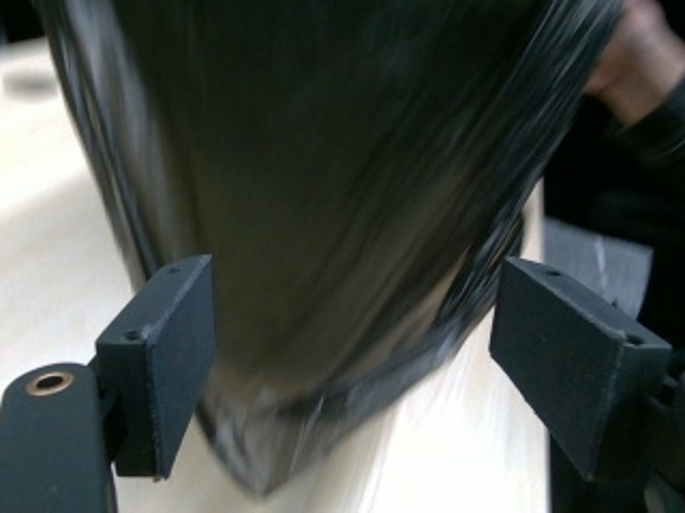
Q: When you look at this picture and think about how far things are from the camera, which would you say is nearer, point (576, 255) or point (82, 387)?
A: Point (82, 387) sits closer.
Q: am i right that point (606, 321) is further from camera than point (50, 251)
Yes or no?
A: No
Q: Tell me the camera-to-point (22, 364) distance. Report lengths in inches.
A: I'd estimate 8.6 in.
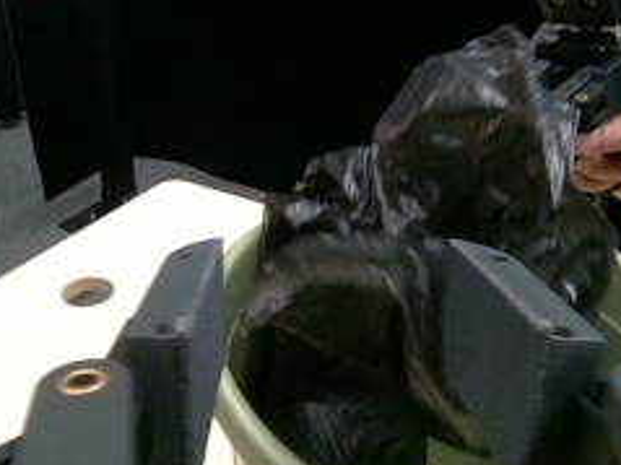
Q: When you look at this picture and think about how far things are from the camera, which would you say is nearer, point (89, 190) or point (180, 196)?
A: Point (180, 196) sits closer.
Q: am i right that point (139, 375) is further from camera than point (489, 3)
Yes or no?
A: No
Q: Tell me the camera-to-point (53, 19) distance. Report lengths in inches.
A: I'd estimate 58.1 in.
